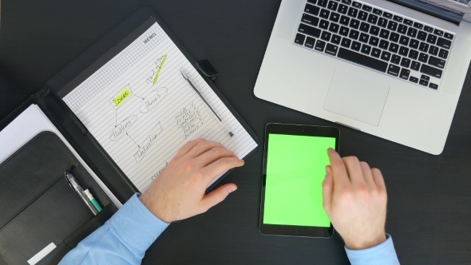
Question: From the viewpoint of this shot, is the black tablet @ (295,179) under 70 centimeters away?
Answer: nope

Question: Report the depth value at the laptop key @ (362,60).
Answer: about 92.1 centimeters

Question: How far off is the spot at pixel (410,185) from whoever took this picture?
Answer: about 92.3 centimeters

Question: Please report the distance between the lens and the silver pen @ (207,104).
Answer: about 90.3 centimeters

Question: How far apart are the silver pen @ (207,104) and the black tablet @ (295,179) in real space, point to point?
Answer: about 20.6 centimeters

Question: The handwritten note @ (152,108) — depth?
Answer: about 89.8 centimeters

